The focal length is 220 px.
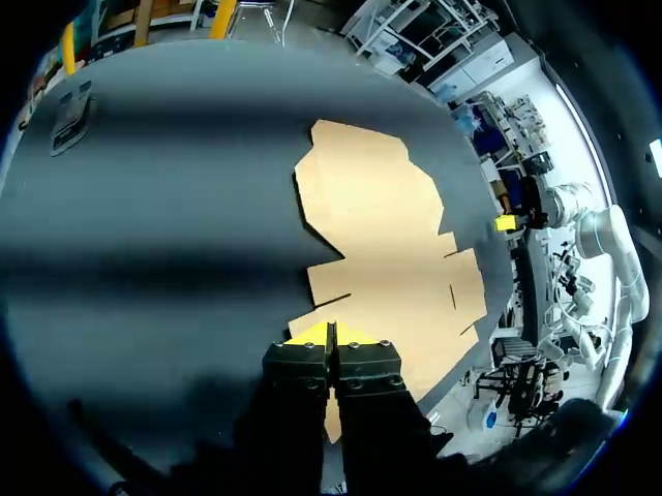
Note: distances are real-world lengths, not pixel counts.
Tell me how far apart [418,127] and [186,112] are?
444 millimetres

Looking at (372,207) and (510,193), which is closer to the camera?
(372,207)

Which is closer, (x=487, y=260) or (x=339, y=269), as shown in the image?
(x=339, y=269)

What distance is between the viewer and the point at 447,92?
2734 millimetres

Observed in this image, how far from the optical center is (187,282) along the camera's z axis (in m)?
0.147

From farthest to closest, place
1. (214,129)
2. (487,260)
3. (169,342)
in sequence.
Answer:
(487,260), (214,129), (169,342)

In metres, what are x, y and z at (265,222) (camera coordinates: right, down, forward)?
(-0.062, -0.018, 0.194)

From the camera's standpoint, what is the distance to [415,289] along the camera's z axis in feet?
0.880

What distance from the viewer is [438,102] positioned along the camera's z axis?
2.896 metres

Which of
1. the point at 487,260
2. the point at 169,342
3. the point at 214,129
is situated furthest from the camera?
the point at 487,260

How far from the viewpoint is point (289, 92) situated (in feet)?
0.831

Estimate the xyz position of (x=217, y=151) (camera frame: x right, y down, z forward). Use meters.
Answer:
(-0.116, -0.092, 0.185)

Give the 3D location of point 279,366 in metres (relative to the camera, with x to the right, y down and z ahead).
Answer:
(-0.020, 0.047, 0.072)

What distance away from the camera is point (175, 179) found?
15.8cm

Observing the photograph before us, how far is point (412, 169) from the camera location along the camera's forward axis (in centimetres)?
33.7

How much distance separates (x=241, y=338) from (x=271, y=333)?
0.027m

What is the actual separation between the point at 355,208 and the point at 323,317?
0.418 ft

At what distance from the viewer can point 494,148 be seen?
3007 millimetres

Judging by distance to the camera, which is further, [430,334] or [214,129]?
[430,334]

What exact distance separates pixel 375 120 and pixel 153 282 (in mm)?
387

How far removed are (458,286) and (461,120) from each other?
370.9 centimetres

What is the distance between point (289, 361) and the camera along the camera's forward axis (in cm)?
7.4

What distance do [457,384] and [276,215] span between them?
7.008ft
